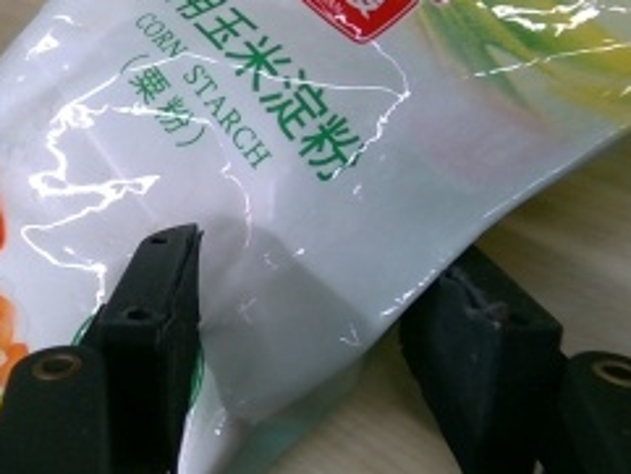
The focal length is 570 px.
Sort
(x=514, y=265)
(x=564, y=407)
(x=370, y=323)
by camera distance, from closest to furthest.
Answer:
1. (x=564, y=407)
2. (x=370, y=323)
3. (x=514, y=265)

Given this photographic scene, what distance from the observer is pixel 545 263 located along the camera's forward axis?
0.118m

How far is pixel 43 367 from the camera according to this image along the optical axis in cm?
6.3

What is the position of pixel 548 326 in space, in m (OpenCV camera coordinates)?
(0.027, 0.010, 0.071)

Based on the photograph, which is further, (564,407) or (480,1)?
(480,1)

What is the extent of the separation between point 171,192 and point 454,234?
4.5 centimetres

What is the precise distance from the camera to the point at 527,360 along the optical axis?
7.1cm

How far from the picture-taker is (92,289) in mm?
87

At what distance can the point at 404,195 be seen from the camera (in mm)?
90

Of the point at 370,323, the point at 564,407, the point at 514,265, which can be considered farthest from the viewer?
the point at 514,265

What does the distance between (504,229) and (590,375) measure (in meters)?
0.046

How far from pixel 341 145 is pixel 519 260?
0.049 meters

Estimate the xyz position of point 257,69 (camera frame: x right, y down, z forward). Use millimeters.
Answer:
(-10, -28, 95)

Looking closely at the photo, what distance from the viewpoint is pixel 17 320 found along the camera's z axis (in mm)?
84

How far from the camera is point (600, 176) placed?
0.119 metres

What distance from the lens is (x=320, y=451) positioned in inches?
4.74

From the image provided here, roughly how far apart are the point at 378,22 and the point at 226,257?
0.151ft

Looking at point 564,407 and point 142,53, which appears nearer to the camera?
point 564,407

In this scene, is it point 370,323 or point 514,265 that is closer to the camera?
point 370,323

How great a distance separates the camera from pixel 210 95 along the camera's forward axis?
0.095 metres

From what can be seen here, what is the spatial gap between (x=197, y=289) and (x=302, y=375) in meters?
0.021

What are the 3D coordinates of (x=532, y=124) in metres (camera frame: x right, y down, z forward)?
(0.032, -0.017, 0.089)

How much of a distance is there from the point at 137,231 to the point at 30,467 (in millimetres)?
47
